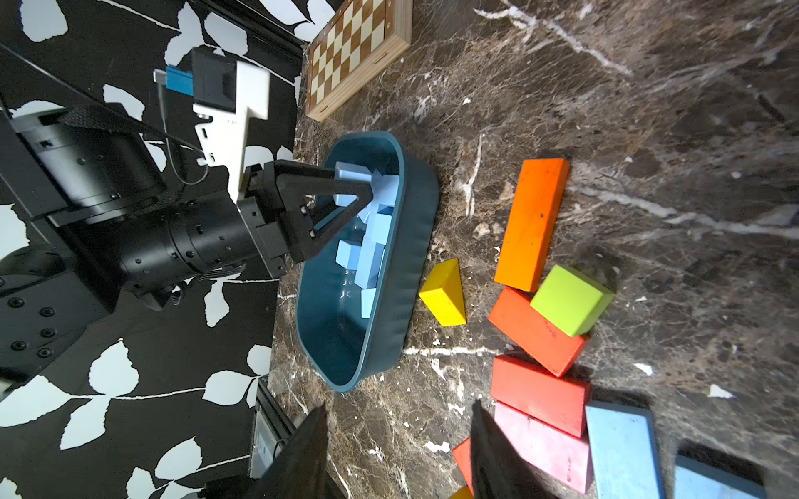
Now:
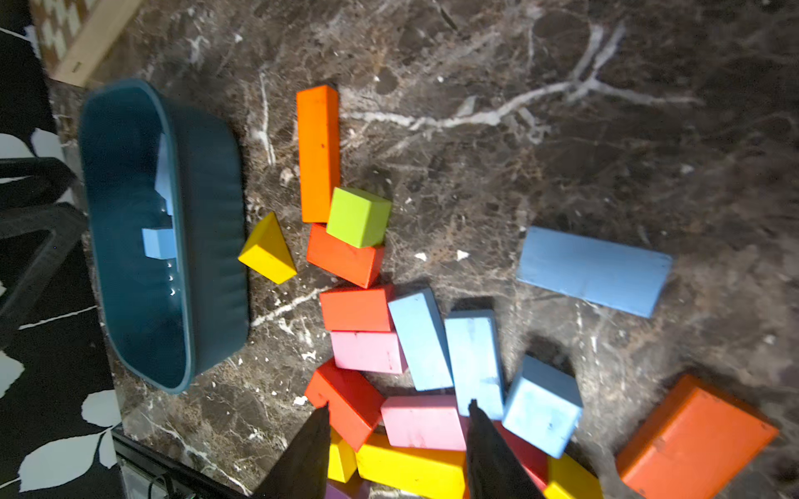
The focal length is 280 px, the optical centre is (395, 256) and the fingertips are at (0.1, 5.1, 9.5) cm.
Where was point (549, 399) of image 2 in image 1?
out of view
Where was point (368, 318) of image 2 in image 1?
[553, 410]
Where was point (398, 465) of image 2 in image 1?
out of view
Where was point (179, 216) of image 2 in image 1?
[390, 248]
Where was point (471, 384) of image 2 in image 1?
out of view
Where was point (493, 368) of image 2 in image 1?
out of view
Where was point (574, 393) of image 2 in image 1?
out of view
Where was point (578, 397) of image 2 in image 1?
out of view
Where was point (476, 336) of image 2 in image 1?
out of view
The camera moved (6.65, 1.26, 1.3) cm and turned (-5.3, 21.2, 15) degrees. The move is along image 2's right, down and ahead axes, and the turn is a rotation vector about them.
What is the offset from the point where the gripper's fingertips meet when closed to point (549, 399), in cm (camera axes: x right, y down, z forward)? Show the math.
Match in image 1: out of view, so can't triangulate
Estimated depth ≈ 14.2 cm
Right of the camera ≈ 7.8 cm
Down from the camera ≈ 6.8 cm
Offset = (right, down, depth) - fingertips = (7.8, 6.8, 14.2) - (0.1, 5.1, 9.5) = (7.7, 1.7, 4.7) cm
Is that point where the fingertips would close? no
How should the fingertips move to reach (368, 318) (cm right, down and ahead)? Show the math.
Match in image 1: (553, 410)
Lens distortion: small
Corrected for the turn = (553, 410) rotated by (5.3, -21.2, -15) degrees = (458, 334)
Disparity in x = 458 - 368 = 90 px
Pixels from centre = 458 - 395 = 63 px
Depth = (focal length · move right - pixels from centre · move ahead) / disparity = (280 · 6.65 - 63 · 1.3) / 90 = (1862 - 81.9) / 90 = 1780.1 / 90 = 19.8 cm
Right of the camera ≈ -1.9 cm
Down from the camera ≈ 4.1 cm
Offset = (right, down, depth) - fingertips = (-1.9, 4.1, 19.8) - (0.1, 5.1, 9.5) = (-2.0, -1.0, 10.3) cm
Is that point where the fingertips would close? no
